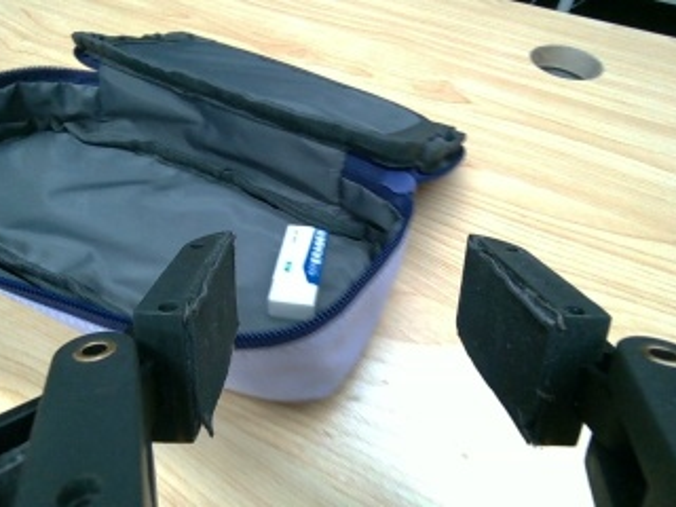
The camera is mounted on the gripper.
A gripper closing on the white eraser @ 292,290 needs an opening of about 1.7cm.
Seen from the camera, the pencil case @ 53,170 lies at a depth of 23.0cm.
